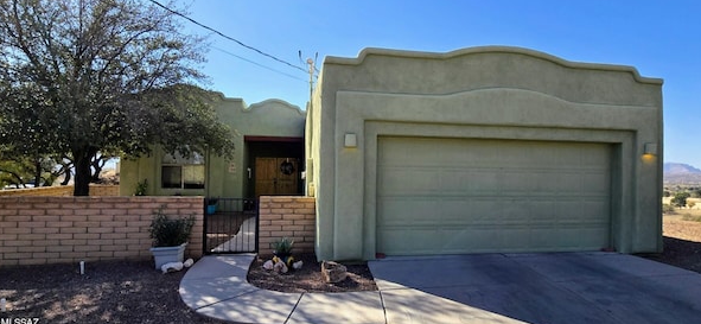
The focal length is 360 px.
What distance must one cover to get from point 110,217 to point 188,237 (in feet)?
4.21

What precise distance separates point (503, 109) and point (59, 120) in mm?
7363

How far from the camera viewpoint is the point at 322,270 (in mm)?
5400

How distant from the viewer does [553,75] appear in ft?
22.2

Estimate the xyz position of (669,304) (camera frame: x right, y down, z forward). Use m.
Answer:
(3.80, 1.70, 4.36)

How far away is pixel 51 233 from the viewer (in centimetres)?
585

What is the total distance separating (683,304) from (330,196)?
4760 millimetres

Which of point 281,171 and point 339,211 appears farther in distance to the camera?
point 281,171

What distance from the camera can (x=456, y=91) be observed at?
6.44 metres

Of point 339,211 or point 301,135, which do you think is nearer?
point 339,211

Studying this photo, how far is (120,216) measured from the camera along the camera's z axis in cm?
602

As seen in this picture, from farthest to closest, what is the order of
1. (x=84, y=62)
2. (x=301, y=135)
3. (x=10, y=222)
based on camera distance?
(x=301, y=135) → (x=84, y=62) → (x=10, y=222)

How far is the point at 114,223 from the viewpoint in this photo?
600 centimetres

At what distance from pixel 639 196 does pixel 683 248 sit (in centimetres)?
181

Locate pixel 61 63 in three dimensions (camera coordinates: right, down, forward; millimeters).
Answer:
(-5296, -1801, 6606)

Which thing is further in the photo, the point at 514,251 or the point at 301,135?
the point at 301,135

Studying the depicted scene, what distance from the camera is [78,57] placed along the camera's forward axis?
22.1ft

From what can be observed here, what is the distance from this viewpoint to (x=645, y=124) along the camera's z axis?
696 centimetres

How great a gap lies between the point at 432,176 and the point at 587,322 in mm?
3245

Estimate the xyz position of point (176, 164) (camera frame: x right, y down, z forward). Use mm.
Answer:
(-6353, 86, 13181)

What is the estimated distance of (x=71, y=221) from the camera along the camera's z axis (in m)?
5.91

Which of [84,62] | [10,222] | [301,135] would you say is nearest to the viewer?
[10,222]

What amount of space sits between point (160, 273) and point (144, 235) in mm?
969
